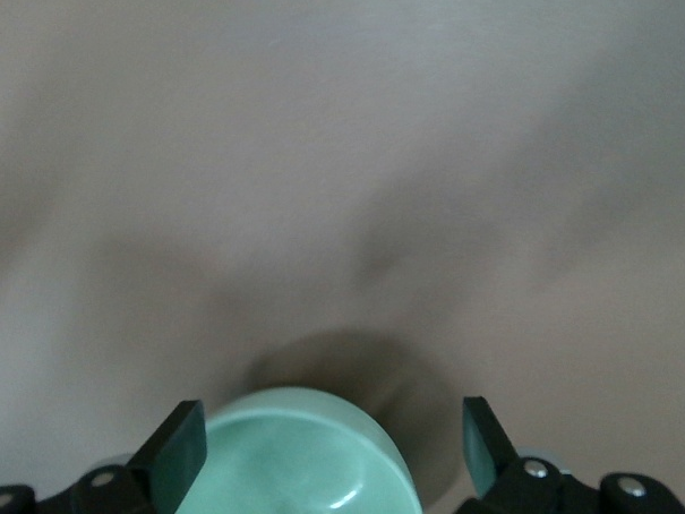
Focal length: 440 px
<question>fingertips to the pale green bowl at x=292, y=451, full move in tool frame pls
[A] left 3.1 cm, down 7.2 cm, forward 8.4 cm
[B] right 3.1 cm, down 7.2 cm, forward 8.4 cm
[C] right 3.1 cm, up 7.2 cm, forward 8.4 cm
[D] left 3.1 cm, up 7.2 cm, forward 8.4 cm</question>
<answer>[A] left 3.1 cm, down 7.2 cm, forward 8.4 cm</answer>
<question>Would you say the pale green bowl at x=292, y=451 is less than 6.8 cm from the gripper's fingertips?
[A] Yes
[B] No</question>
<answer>[B] No</answer>
